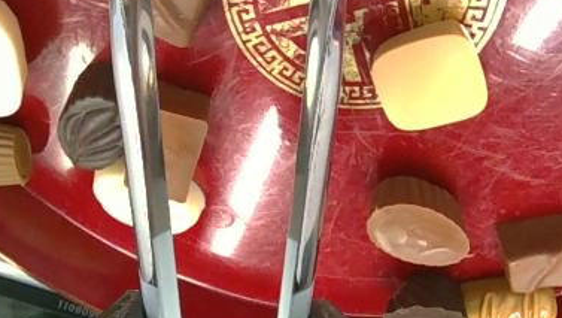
Prompt: So how far away from us is the chocolate at (428, 73) in this picture, in cm?
Response: ~17.1 centimeters

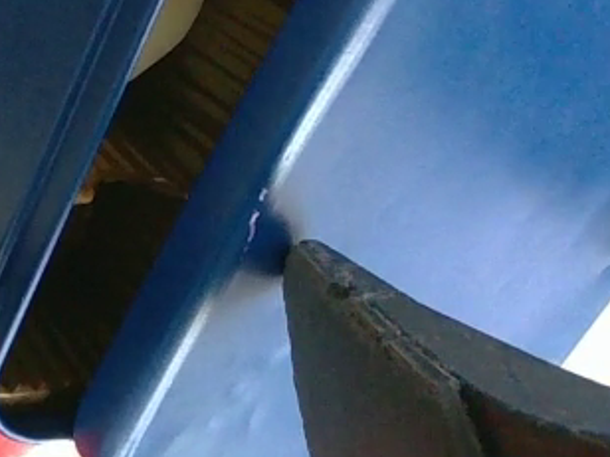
Prompt: So how far away from us is the point at (343, 76) in this picture, in cm?
Response: ~13.3 centimeters

